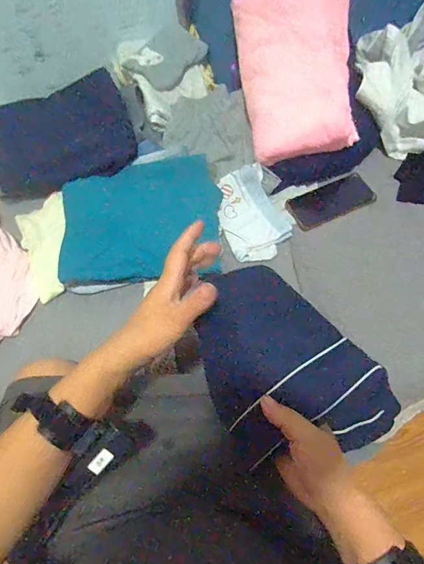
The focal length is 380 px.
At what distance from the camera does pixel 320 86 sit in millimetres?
687

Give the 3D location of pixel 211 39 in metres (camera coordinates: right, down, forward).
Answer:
(0.000, -0.531, 0.882)

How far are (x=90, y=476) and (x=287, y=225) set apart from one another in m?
0.520

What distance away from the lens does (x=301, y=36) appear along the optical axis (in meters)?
0.702

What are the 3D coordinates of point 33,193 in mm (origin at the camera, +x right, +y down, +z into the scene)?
(-342, -168, 748)

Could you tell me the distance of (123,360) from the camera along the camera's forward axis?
14.33 inches

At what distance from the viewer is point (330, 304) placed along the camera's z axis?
62.8 cm

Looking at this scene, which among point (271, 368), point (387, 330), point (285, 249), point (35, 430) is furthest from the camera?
point (285, 249)

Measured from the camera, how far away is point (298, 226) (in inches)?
27.42

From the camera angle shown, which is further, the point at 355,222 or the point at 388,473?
the point at 388,473

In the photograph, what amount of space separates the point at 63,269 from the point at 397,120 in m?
0.653

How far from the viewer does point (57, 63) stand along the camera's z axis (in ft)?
3.049

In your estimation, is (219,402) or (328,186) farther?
(328,186)

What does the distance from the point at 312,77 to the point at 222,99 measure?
18.1 centimetres

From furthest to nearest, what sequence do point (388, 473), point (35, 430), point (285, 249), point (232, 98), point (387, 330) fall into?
point (388, 473)
point (232, 98)
point (285, 249)
point (387, 330)
point (35, 430)

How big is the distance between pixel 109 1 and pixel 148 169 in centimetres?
46.2

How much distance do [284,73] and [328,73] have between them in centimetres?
7.7

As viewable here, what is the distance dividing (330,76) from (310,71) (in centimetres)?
3.7

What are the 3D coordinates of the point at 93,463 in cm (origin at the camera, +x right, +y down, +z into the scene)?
(-11.2, 17.2, 34.5)

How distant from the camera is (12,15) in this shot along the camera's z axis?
2.755 ft

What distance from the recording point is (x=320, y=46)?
69.3cm

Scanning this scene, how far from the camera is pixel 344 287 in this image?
639mm

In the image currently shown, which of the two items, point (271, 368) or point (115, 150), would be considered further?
point (115, 150)
